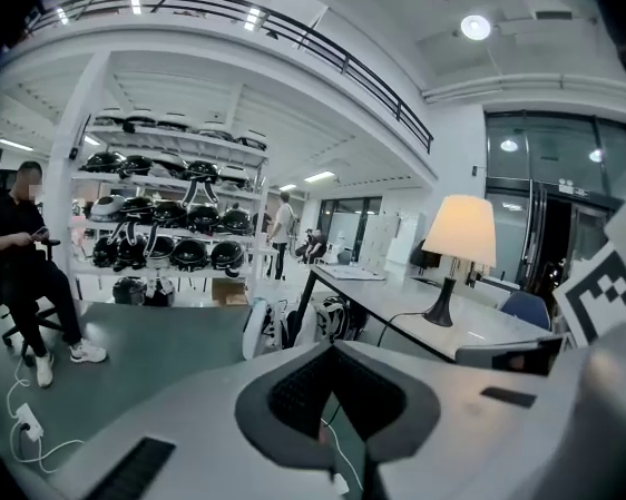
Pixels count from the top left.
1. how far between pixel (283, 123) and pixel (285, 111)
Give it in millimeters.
304 millimeters
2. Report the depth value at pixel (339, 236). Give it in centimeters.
529.6 centimeters
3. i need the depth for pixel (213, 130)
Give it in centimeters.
125.0 centimeters
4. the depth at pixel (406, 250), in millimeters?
3108 millimeters
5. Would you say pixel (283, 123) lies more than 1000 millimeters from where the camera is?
Yes
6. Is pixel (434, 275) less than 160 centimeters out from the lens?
No
